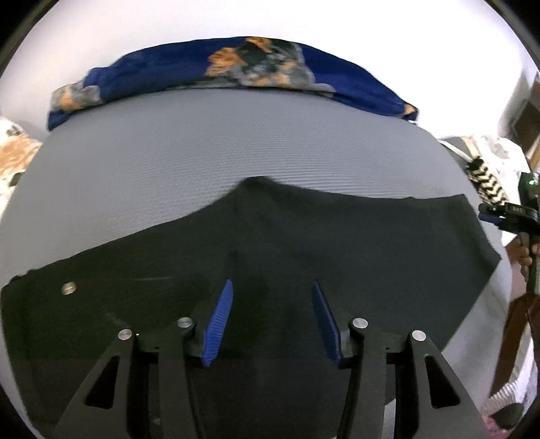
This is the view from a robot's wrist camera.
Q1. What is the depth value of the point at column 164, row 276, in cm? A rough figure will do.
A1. roughly 15cm

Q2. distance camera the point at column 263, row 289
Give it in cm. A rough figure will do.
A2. roughly 16cm

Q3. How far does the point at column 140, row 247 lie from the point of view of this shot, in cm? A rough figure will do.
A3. roughly 15cm

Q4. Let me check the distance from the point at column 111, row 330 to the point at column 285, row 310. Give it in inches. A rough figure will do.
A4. roughly 6in

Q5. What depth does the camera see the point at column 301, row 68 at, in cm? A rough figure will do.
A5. roughly 34cm

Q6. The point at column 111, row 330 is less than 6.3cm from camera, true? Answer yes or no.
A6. no

